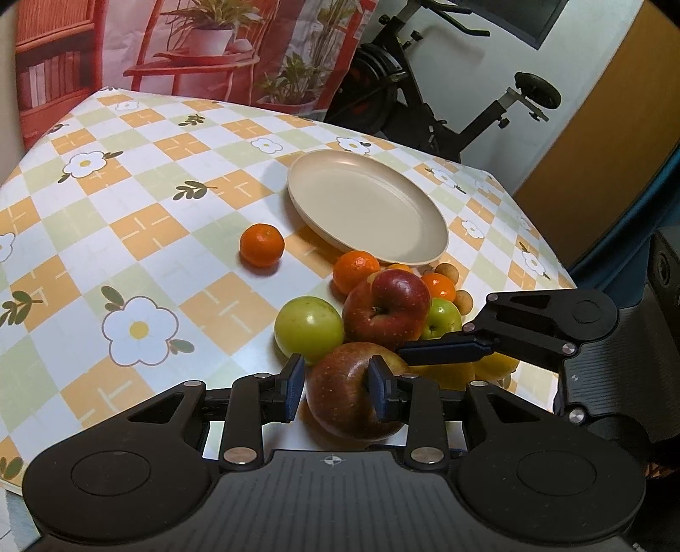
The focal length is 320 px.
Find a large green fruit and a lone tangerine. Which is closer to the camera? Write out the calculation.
Large green fruit: pixel (308, 329), depth ≈ 19.8 cm
Lone tangerine: pixel (262, 245), depth ≈ 24.6 cm
Compare the depths: 19.8 < 24.6
Closer to the camera: large green fruit
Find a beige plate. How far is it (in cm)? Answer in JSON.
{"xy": [366, 208], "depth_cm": 36.4}
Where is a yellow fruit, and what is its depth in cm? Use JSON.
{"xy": [468, 374], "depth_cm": 20.0}
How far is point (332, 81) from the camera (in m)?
1.162
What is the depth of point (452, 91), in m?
1.261
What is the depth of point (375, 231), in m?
0.343
